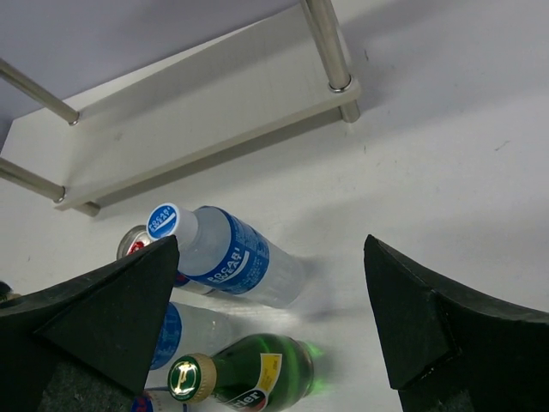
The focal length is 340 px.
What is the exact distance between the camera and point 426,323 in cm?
8.2

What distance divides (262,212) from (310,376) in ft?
0.680

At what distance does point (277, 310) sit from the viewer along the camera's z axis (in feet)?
1.285

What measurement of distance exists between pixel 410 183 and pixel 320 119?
0.158m

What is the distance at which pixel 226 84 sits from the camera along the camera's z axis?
48.1 centimetres

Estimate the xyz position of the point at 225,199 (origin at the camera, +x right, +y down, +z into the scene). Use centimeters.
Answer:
(-8.1, -0.7, 48.3)

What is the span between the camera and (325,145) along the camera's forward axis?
454 millimetres

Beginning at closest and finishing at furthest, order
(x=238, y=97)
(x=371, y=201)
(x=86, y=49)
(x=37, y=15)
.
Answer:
(x=371, y=201)
(x=238, y=97)
(x=37, y=15)
(x=86, y=49)

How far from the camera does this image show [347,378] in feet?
1.103

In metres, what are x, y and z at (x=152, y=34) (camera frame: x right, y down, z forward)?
(-0.249, -0.326, 0.642)

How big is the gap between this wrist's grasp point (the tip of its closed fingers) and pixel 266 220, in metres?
0.295

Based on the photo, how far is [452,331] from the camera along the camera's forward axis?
0.069m

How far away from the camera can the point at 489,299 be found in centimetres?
8.0

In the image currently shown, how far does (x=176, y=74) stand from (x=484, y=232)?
1.594ft

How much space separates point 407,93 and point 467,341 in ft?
1.413

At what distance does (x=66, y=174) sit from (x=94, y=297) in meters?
0.555

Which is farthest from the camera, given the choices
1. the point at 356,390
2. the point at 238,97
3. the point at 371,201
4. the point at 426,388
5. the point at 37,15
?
the point at 37,15

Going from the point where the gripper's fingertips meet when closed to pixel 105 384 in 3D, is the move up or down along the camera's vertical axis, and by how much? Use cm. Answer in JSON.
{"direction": "down", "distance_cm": 3.0}

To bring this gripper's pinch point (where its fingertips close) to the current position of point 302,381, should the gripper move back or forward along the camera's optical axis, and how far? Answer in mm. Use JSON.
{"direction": "forward", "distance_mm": 156}

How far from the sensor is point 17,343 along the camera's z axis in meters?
0.061

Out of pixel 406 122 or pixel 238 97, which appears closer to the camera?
pixel 406 122

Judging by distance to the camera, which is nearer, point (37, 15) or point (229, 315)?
point (229, 315)

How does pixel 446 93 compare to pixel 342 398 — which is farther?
pixel 446 93

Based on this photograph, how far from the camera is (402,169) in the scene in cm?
40.0

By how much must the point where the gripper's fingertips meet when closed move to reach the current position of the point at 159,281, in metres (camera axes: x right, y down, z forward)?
(-0.041, 0.011, -0.022)

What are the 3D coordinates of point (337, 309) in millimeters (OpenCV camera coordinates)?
(61, 115, 366)

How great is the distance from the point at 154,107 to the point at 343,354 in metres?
0.441
